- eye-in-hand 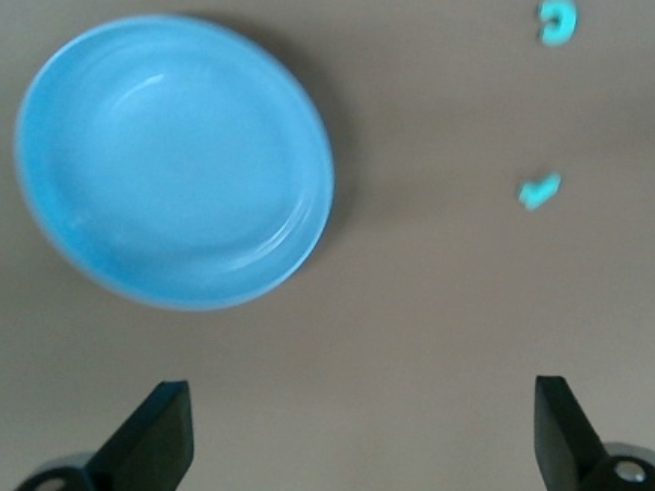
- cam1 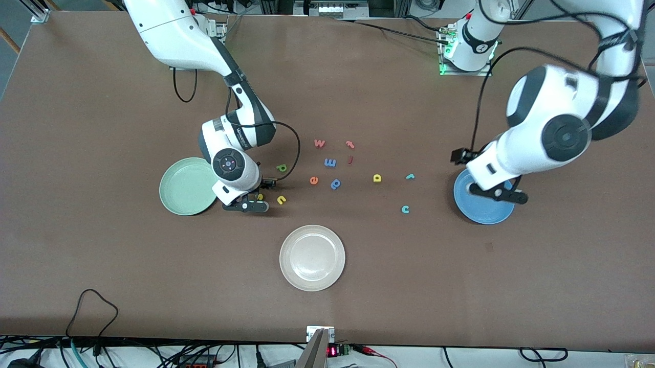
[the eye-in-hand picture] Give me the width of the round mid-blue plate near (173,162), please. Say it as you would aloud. One hundred ninety-nine millimetres
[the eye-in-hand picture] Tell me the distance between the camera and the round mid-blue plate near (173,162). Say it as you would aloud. Three hundred eighty-nine millimetres
